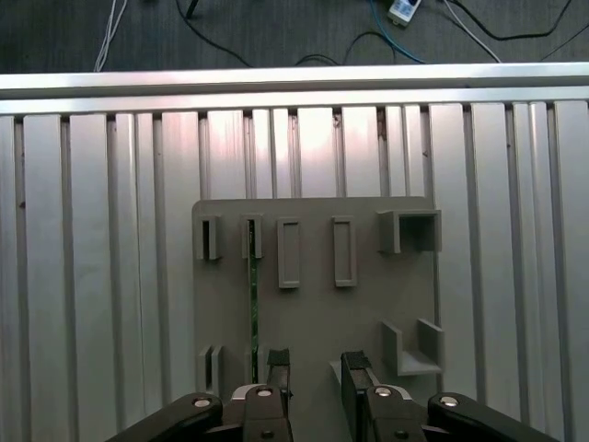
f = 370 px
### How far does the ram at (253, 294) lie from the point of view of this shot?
30.3 centimeters

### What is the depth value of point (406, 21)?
116.7 centimeters

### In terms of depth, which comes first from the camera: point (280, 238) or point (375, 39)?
point (280, 238)

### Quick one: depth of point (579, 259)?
32.9 centimeters

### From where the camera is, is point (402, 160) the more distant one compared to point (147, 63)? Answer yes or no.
no

